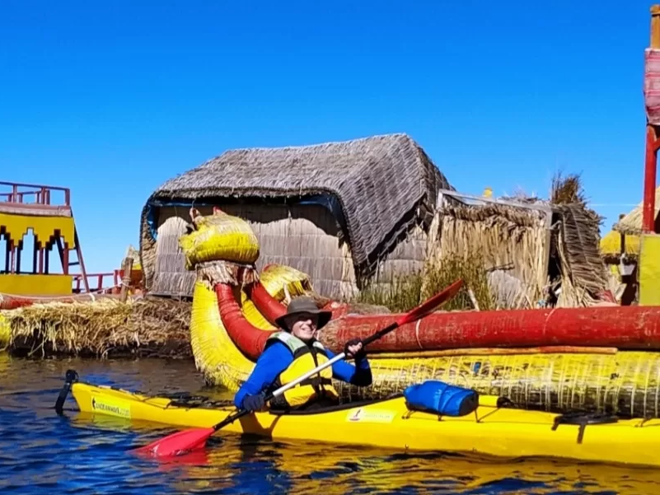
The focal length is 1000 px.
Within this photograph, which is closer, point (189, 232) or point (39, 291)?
point (189, 232)

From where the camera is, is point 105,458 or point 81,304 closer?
point 105,458

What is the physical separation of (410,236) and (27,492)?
12046 mm

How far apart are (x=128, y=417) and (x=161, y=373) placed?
5049 millimetres

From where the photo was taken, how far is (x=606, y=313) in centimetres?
835

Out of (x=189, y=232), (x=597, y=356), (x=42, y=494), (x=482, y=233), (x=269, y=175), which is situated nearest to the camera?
(x=42, y=494)

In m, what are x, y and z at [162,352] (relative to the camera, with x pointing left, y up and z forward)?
(2.87, -1.81, 17.22)

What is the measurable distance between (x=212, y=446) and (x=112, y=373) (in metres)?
6.85

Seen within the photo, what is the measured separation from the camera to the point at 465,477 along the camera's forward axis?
6955mm

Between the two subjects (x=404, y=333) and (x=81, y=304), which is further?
(x=81, y=304)

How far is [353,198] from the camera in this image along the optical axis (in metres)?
17.5

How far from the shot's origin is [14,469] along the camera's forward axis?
26.1 feet

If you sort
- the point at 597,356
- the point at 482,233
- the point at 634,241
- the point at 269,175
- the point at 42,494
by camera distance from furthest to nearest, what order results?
the point at 634,241 → the point at 269,175 → the point at 482,233 → the point at 597,356 → the point at 42,494

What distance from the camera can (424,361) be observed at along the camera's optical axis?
31.5 ft

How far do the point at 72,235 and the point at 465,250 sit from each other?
18336 mm

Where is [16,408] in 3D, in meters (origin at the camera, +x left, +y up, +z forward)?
(3.53, -1.81, 11.33)

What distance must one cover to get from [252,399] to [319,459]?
30.8 inches

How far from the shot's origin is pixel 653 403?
782 centimetres

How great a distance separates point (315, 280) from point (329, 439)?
10.1m

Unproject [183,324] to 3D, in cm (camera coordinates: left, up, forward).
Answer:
(254, -133, 1738)

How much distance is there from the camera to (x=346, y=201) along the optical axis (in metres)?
17.3

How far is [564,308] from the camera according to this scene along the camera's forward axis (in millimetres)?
8645

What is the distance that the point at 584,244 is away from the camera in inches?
621
